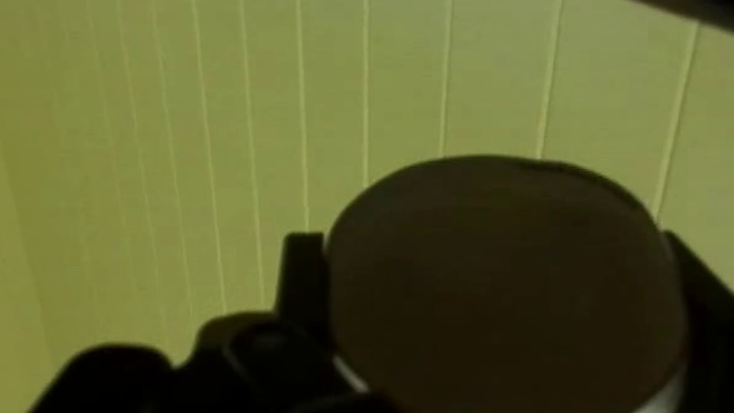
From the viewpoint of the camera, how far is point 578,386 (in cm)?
13.1

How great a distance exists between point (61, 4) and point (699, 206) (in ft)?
2.710

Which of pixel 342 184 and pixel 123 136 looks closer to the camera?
pixel 342 184

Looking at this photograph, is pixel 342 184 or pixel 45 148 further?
pixel 45 148

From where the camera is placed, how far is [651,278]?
0.477ft

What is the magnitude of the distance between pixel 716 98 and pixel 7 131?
48.14 inches

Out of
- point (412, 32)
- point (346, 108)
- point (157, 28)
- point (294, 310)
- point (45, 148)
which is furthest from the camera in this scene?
point (45, 148)

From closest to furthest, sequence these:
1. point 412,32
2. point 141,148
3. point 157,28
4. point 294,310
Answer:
1. point 294,310
2. point 412,32
3. point 157,28
4. point 141,148

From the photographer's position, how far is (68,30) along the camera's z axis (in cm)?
107.2

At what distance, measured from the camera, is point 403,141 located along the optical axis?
66.8cm

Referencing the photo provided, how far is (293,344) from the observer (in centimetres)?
12.2

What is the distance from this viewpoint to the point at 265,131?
2.665ft

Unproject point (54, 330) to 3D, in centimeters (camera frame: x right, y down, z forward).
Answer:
(-58.2, 23.0, 165.5)

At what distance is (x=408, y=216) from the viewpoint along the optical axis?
0.157 meters

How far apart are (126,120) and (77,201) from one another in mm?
292

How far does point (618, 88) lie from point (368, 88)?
221 mm

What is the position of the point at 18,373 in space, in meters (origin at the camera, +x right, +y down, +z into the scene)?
(-0.669, 0.320, 1.710)

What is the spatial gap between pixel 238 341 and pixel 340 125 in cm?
60.4

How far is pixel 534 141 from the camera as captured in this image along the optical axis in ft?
1.865

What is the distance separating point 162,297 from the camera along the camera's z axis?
1.169 m

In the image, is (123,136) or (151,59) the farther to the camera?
(123,136)

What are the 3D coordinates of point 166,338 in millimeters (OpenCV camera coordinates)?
(-274, 180, 1220)
